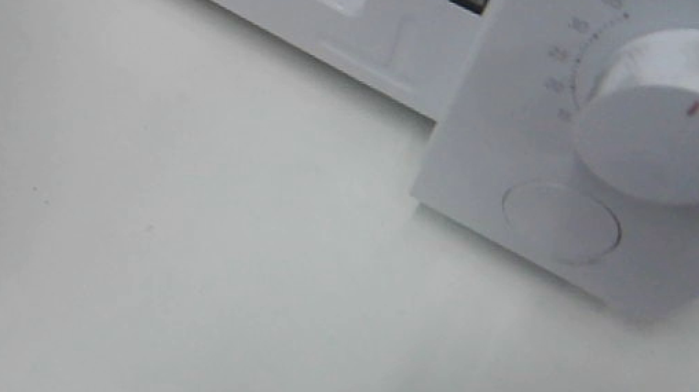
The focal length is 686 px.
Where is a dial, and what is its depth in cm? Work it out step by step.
Position in the image: (658, 119)
Endpoints: (652, 32), (652, 201)
Size in the image = 201 - 32 = 169 px
Real size ≈ 3.8 cm
Distance = focal length · real size / size in the image = 686 · 3.8 / 169 = 15.4 cm
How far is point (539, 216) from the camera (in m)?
0.212
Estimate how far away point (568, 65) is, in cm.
16.1
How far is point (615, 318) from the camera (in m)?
0.249
